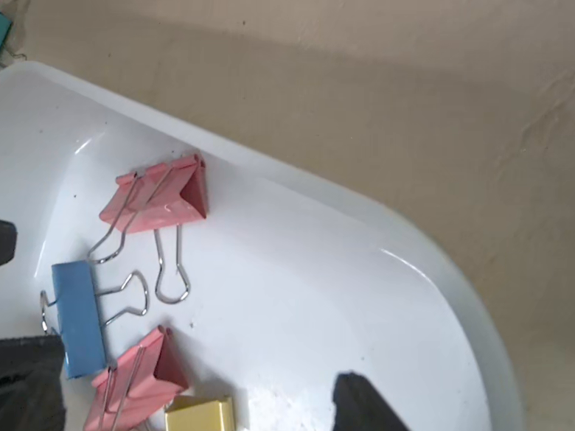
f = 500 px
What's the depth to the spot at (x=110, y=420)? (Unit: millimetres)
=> Roughly 233 mm
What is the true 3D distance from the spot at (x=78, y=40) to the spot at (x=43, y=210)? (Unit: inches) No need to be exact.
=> Roughly 4 in
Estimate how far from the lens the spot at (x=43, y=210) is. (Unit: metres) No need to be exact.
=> Roughly 0.27 m
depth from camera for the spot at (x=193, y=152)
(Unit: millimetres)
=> Roughly 236 mm
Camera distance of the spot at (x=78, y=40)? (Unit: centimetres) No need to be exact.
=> Roughly 28 cm
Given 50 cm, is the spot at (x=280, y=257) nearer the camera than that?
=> Yes
